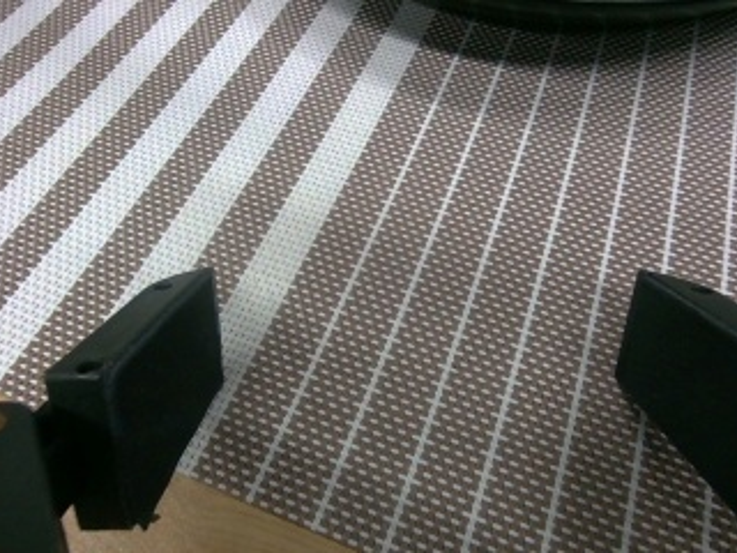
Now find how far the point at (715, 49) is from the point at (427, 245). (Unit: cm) approx. 11.0 centimeters
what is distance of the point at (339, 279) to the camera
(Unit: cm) approx. 11.1 centimeters
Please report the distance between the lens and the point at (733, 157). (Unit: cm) approx. 12.6 centimeters
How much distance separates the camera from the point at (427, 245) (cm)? approx. 11.5 centimeters
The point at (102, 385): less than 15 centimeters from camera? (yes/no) yes
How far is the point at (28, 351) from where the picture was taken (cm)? approx. 10.5 centimeters
